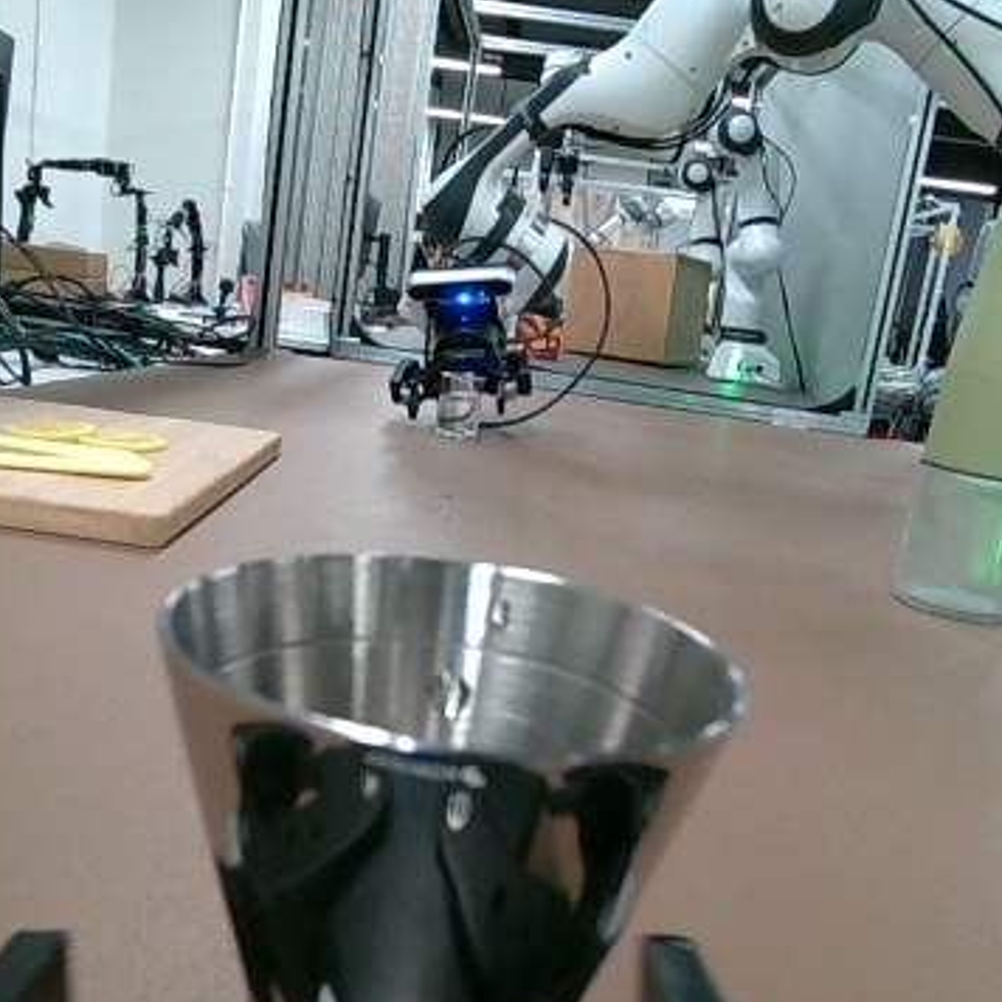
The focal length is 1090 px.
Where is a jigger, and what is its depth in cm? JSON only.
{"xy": [446, 851], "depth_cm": 6.9}
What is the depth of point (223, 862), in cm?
8.1
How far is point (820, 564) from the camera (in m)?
0.72
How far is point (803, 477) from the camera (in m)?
1.18
